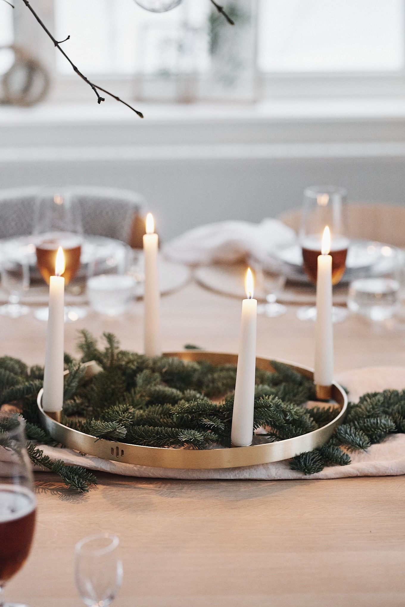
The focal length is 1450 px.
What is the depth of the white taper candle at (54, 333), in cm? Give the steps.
Opposite edges: (58, 248), (56, 420)
Real size ≈ 18.2 cm
Size in pixels = √((58 − 56)² + (420 − 248)²) = 172 px
Distance = focal length × real size / size in pixels = 1450 × 18.2 / 172 = 153.4 cm
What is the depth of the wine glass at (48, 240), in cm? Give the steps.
Opposite edges: (60, 192), (65, 321)
Real size ≈ 17.7 cm
Size in pixels = √((65 − 60)² + (321 − 192)²) = 129 px
Distance = focal length × real size / size in pixels = 1450 × 17.7 / 129 = 199.0 cm
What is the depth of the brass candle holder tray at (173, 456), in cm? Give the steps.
Opposite edges: (38, 409), (347, 409)
Real size ≈ 31.5 cm
Size in pixels = 347 − 38 = 309 px
Distance = focal length × real size / size in pixels = 1450 × 31.5 / 309 = 147.8 cm
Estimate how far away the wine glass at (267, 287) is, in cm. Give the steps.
Opposite edges: (257, 262), (268, 317)
Real size ≈ 8.0 cm
Size in pixels = √((268 − 257)² + (317 − 262)²) = 56 px
Distance = focal length × real size / size in pixels = 1450 × 8.0 / 56 = 207.1 cm
